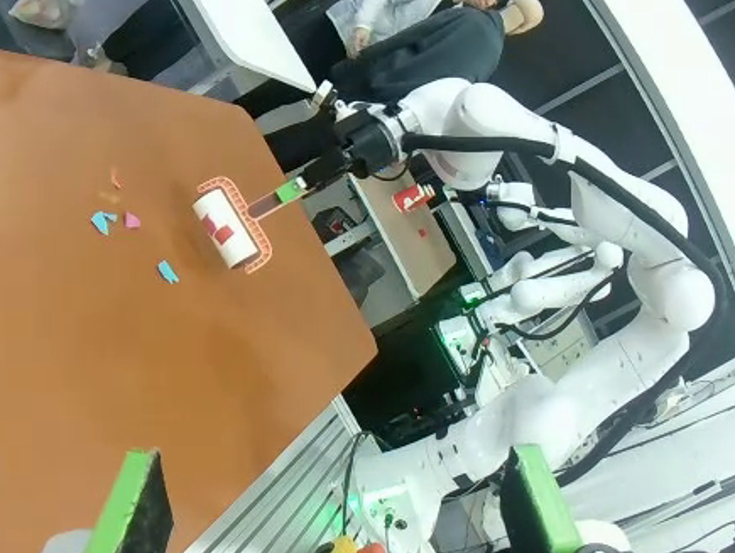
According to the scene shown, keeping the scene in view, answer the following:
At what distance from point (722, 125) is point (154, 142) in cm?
404.3

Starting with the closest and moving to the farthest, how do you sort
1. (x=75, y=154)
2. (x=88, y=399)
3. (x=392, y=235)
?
(x=88, y=399)
(x=75, y=154)
(x=392, y=235)

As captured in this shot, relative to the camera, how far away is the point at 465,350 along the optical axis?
2.31 metres

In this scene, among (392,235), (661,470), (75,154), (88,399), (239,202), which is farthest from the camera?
(661,470)

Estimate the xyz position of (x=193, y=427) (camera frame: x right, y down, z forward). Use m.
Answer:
(-0.180, 0.156, 0.606)

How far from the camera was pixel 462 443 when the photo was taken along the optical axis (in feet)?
3.37

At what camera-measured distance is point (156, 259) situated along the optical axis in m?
0.68

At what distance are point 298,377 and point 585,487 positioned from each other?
355.0 centimetres

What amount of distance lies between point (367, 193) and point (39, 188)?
5.668 feet

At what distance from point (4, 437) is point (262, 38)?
140.8 cm

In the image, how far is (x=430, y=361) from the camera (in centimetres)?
222.9

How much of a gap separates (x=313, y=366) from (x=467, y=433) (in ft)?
1.01

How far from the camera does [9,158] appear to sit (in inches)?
20.31

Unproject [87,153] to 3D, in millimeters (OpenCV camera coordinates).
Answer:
(-318, -143, 639)

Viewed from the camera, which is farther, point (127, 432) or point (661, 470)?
point (661, 470)

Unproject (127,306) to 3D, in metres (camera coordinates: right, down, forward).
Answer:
(-0.243, 0.030, 0.589)

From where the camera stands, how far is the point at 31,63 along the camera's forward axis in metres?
0.60

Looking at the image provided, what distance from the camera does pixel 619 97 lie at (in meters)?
3.84

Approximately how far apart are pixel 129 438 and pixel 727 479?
3.46 m

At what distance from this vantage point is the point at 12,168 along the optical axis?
1.689ft

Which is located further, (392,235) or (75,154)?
(392,235)

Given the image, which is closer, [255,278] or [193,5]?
[255,278]

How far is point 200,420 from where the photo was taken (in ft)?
2.04
